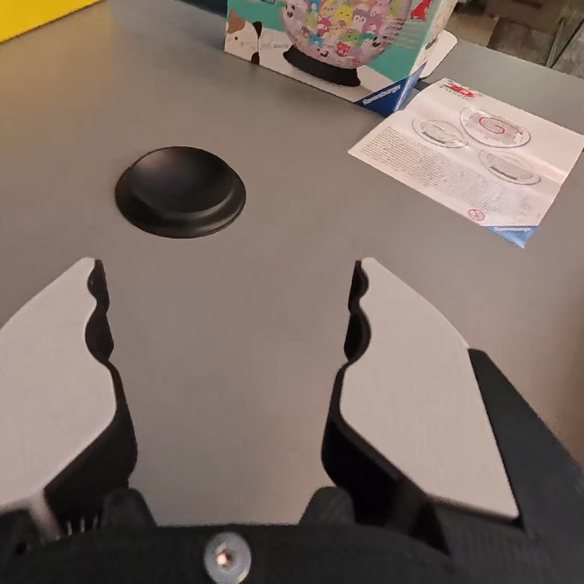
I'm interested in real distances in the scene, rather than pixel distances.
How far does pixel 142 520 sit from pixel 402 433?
45 mm

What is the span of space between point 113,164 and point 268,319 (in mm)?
171

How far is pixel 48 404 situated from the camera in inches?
2.75

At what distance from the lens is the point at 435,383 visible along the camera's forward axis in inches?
3.35

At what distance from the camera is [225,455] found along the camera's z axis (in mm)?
183

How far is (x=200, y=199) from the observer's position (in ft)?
0.85

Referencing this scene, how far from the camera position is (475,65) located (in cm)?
50.0

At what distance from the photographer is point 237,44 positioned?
0.40 m

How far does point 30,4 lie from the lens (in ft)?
1.17

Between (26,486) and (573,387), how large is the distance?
27.0 cm

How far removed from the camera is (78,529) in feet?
0.22

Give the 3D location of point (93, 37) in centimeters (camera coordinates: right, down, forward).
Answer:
(-21.1, -26.9, 38.8)

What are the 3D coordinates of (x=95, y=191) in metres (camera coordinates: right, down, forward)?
(-0.139, -0.070, 0.262)

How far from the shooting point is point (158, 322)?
214mm

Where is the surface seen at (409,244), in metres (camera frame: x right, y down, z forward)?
(0.077, -0.033, 0.292)
